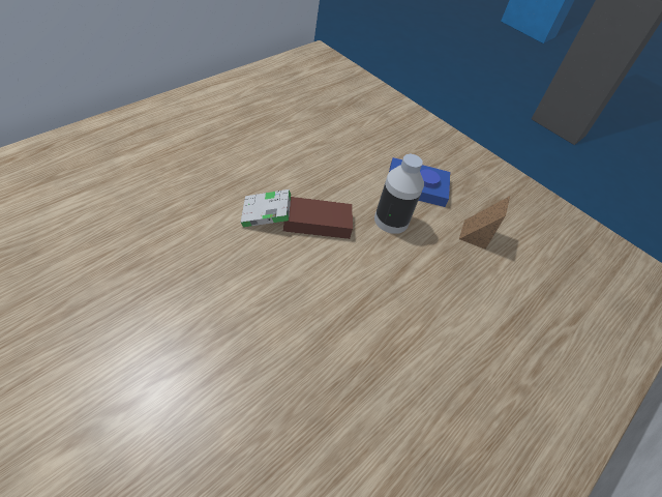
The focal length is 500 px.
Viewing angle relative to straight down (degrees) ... 41°
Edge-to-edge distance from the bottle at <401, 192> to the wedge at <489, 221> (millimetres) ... 88 mm
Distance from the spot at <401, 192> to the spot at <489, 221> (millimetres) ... 160 mm
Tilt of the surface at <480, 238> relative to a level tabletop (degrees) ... 90°
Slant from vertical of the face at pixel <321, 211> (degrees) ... 90°
